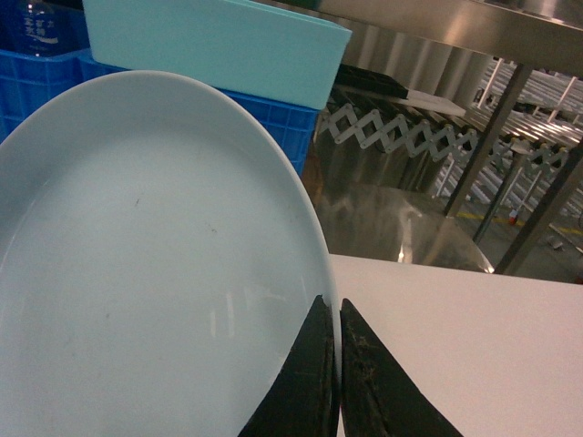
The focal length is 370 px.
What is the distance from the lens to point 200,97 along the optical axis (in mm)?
115

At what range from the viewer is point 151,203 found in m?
0.138

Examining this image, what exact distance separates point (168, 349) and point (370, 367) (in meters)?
0.079

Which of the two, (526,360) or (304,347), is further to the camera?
(526,360)

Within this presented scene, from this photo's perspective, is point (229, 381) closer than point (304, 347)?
No

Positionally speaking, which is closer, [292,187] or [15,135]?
[292,187]

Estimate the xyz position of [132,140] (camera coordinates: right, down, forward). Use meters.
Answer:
(-0.064, -0.034, 0.142)

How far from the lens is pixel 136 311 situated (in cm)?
13.2

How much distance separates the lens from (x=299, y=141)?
1.700 feet

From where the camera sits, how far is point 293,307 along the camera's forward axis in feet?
0.361

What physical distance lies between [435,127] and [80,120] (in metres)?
1.609

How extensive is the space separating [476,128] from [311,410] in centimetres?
179.1

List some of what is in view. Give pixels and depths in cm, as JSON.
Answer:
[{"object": "pale blue tray", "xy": [156, 264], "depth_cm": 13.3}]

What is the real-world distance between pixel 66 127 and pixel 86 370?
92 mm

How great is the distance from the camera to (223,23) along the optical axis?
426 millimetres

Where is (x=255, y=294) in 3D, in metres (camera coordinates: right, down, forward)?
(-0.013, 0.022, 0.118)

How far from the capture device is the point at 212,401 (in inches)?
4.50

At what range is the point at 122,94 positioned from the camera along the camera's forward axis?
5.10 inches
